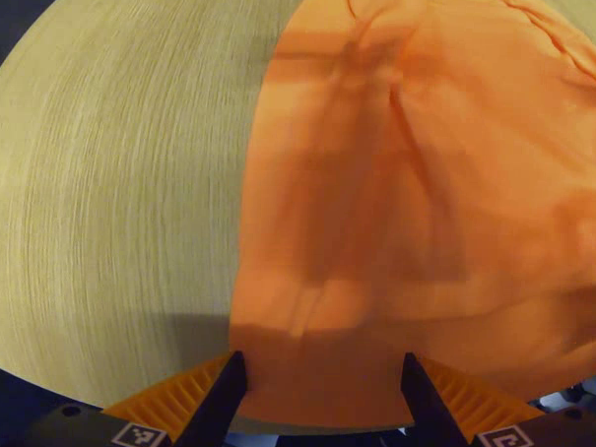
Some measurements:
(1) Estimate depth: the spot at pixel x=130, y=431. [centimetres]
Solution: 6.5
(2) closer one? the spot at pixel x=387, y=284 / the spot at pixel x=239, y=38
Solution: spot at pixel x=387, y=284
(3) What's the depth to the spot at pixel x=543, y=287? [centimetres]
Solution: 13.8
